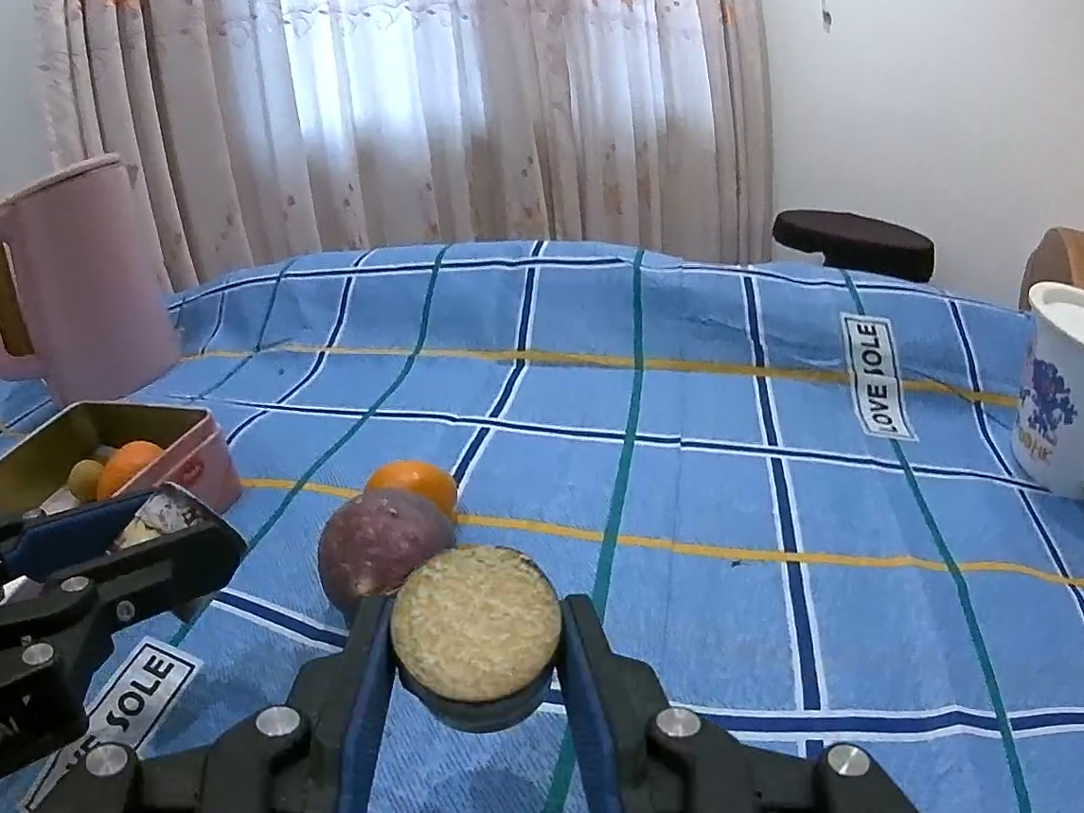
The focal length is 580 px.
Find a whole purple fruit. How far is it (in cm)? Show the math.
Location: (382, 543)
Edges: (320, 583), (430, 500)
Apparent size = sqrt((430 - 320)**2 + (583 - 500)**2) = 138 px
Real size ~ 4.7 cm
Depth = focal length * real size / apparent size = 580 * 4.7 / 138 = 19.8 cm
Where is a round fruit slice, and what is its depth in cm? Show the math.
Location: (477, 626)
Edges: (392, 623), (560, 623)
Apparent size = 560 - 392 = 168 px
Real size ~ 3.3 cm
Depth = focal length * real size / apparent size = 580 * 3.3 / 168 = 11.4 cm
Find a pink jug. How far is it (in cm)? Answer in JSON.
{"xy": [78, 273], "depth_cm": 39.5}
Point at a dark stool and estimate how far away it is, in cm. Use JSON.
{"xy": [854, 240], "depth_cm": 147.7}
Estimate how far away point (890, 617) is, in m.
0.167
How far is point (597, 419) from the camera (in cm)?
31.1
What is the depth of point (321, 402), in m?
0.377
